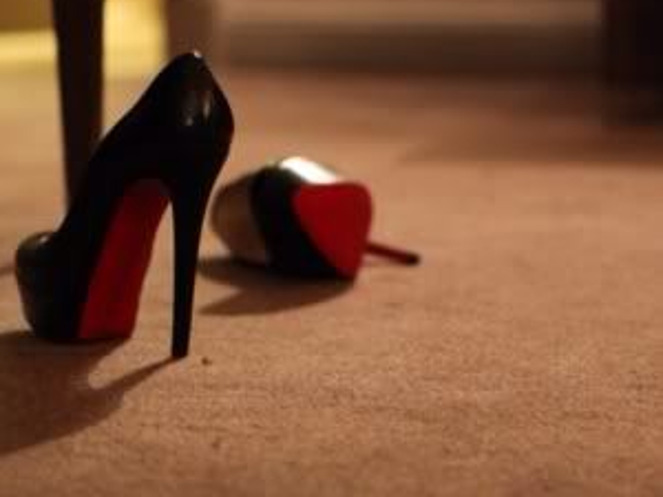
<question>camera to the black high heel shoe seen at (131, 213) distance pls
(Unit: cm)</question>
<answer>172 centimetres</answer>
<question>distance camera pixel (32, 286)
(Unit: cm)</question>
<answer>176 centimetres</answer>
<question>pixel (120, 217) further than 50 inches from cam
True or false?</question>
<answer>true</answer>
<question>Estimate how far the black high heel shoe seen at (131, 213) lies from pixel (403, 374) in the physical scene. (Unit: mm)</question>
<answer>192 millimetres</answer>
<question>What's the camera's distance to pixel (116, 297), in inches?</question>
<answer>69 inches</answer>
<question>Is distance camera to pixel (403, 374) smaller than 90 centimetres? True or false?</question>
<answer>false</answer>
